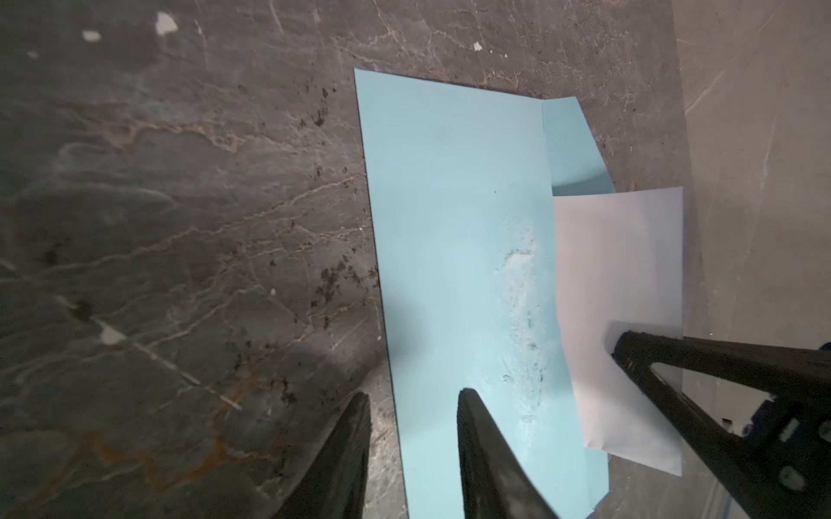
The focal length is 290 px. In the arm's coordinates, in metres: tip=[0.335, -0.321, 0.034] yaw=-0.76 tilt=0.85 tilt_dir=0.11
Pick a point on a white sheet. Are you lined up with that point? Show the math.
White sheet: pixel (620, 278)
Where the gripper would land, going straight down: (412, 413)
Gap right in the picture: about 0.109 m
Gap up in the picture: about 0.042 m
Picture right, in the arm's axes = (cos(yaw), sin(yaw)) = (cos(-0.76), sin(-0.76)) = (0.725, -0.689)
Picture up, in the arm's axes = (-sin(yaw), cos(yaw)) = (0.689, 0.725)
Move = gap right * picture right + gap up * picture up = 0.109 * (0.725, -0.689) + 0.042 * (0.689, 0.725) = (0.108, -0.045) m
New position = tip + move = (0.335, -0.321) + (0.108, -0.045) = (0.443, -0.366) m
Length of the move = sqrt(0.108^2 + (-0.045)^2) = 0.117 m
Lined up (within 0.02 m)? 0.117 >= 0.02, so no
